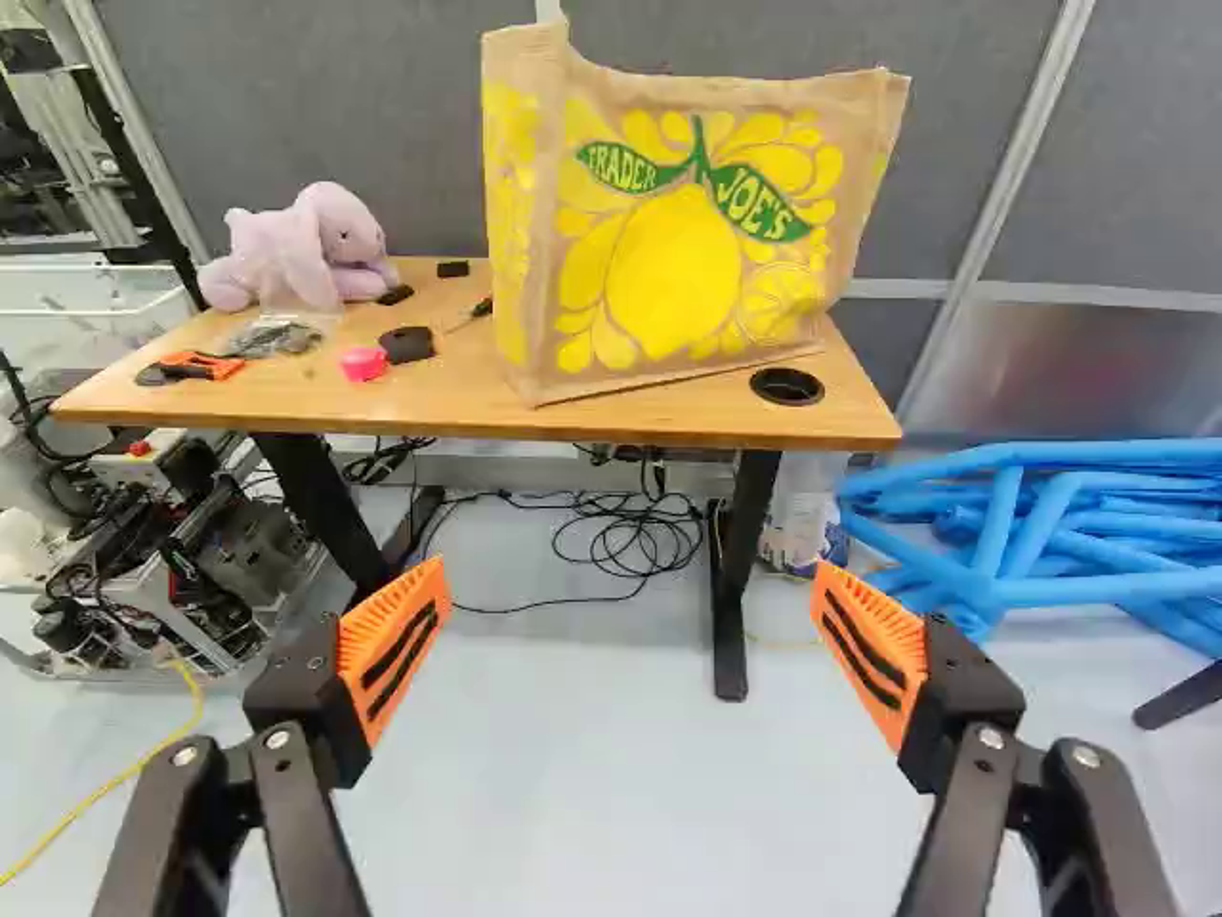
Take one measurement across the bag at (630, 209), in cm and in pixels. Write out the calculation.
Real size ≈ 45.1 cm
Endpoints: (487, 214), (871, 202)
Size in the image = sqrt((871 - 487)^2 + (214 - 202)^2) = 384 px
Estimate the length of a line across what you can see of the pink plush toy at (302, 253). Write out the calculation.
Real size ≈ 29.2 cm
Endpoints: (202, 285), (380, 229)
Size in the image = sqrt((380 - 202)^2 + (285 - 229)^2) = 187 px
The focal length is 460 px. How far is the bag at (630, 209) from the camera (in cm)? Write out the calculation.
Depth = focal length * real size / size in the image = 460 * 45.1 / 384 = 54.0 cm
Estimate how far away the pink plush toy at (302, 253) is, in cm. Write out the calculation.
Depth = focal length * real size / size in the image = 460 * 29.2 / 187 = 71.8 cm
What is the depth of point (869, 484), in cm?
125.1
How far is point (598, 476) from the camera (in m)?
1.405
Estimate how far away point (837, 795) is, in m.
0.860
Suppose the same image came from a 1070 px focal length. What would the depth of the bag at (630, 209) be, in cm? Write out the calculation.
Depth = focal length * real size / size in the image = 1070 * 45.1 / 384 = 125.7 cm
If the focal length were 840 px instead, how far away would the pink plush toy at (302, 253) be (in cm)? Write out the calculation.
Depth = focal length * real size / size in the image = 840 * 29.2 / 187 = 131.2 cm
